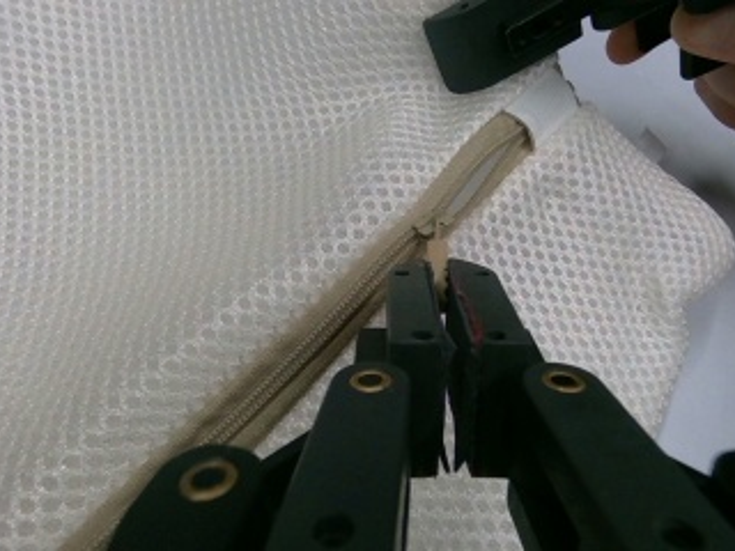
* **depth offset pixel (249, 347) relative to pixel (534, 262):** -4.0 centimeters
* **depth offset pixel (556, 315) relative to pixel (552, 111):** -2.4 centimeters
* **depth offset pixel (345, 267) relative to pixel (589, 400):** 6.0 centimeters
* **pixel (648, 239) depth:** 15.9 centimeters
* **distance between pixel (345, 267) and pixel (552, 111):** 10.0 centimeters
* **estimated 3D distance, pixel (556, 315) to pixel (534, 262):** 1.8 centimeters
